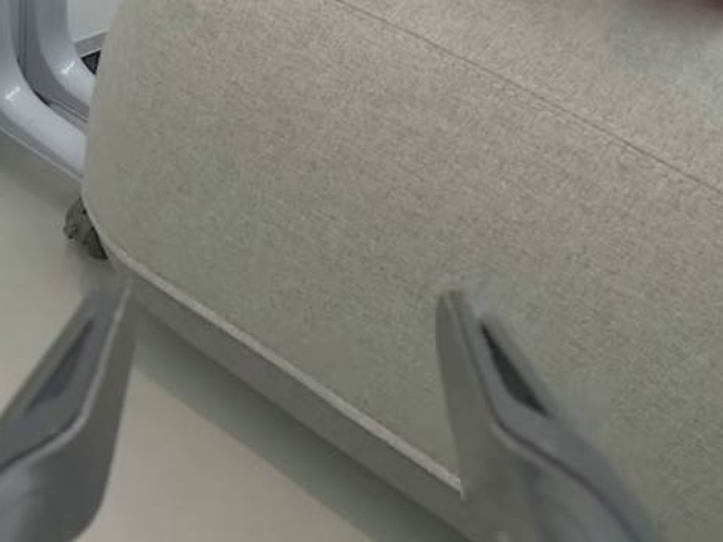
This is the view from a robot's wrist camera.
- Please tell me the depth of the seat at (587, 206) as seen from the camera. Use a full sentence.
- The distance from the camera to the seat at (587, 206) is 35.8 cm.
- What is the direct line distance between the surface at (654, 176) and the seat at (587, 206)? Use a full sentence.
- Going straight from the surface at (654, 176) to the seat at (587, 206) covers 3.0 cm.
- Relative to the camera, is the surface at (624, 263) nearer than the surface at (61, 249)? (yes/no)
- yes
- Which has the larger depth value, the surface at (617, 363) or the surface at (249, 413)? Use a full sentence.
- Looking at the surface at (617, 363) and the surface at (249, 413), the one further back is the surface at (249, 413).
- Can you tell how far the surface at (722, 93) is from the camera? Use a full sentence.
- In camera coordinates, the surface at (722, 93) has a depth of 37.4 cm.
